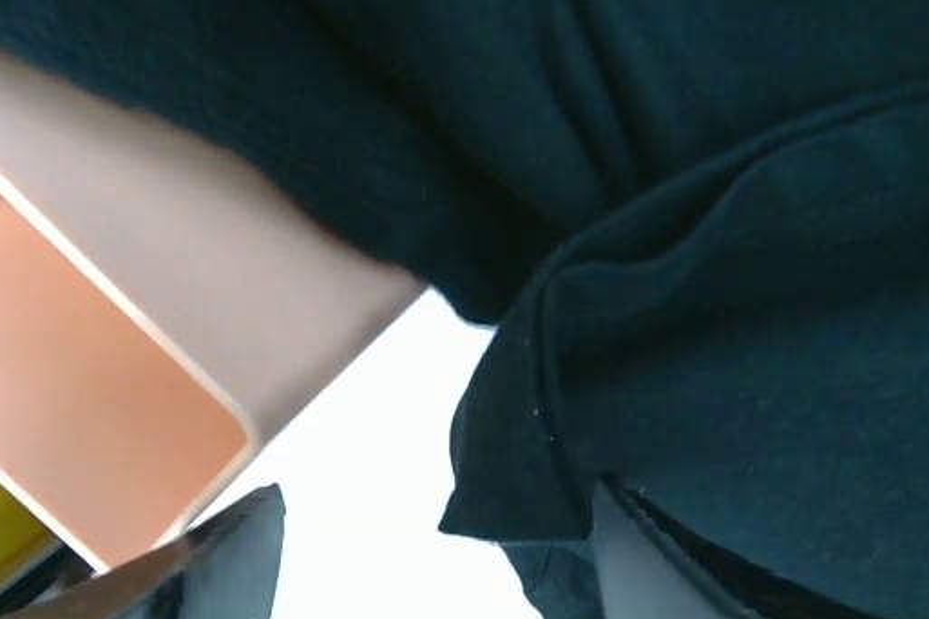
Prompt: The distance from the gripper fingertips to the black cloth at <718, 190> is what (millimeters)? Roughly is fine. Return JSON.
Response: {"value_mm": 79}

